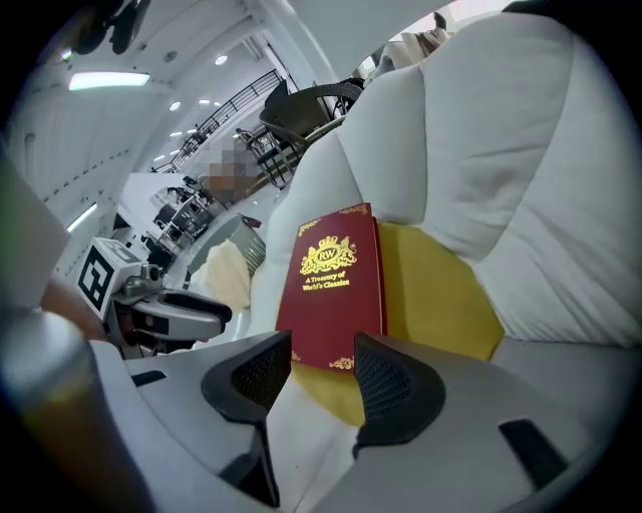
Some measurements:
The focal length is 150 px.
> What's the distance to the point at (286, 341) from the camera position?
9.1 cm.
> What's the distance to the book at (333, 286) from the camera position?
21.5 cm.
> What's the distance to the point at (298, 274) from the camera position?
26.8 cm.
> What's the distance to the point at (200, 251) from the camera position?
58.1 cm.
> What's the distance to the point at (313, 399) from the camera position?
17.9 cm.
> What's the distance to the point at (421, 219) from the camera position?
24.4 cm.
